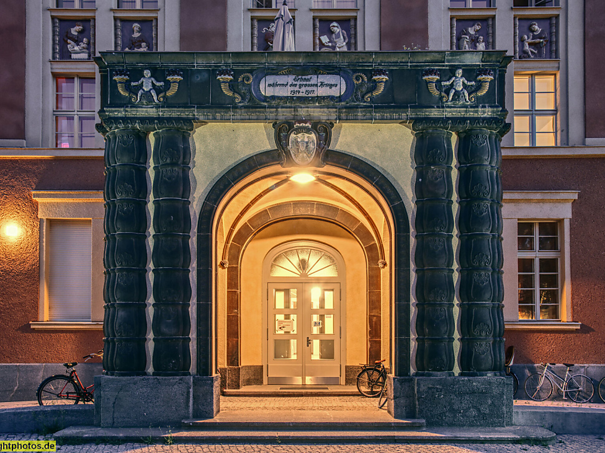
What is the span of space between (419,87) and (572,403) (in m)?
6.31

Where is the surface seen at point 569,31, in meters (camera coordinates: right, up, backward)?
(5.31, 3.87, -12.65)

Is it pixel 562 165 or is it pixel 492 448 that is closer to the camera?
pixel 492 448

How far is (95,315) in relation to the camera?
12354 mm

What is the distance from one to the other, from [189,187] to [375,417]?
15.3 ft

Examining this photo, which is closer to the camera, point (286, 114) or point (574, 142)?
point (286, 114)

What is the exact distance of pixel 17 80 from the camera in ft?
41.5

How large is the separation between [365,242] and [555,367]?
448 cm

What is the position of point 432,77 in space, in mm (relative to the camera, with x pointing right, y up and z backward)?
(2058, 2363, -10112)

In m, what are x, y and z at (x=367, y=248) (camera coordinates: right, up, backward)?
(1.41, -0.47, -13.75)

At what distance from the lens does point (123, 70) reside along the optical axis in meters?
10.1

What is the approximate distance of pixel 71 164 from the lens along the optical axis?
1248cm

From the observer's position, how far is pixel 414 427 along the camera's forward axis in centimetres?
954

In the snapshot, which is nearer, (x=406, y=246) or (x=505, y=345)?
(x=406, y=246)

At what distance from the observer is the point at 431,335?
990 cm

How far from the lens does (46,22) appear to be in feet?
42.1

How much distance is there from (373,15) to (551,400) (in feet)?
27.0

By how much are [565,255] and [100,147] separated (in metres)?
9.27

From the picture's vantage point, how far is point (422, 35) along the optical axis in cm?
1263

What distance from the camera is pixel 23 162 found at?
40.8ft

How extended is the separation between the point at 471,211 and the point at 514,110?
12.7 ft
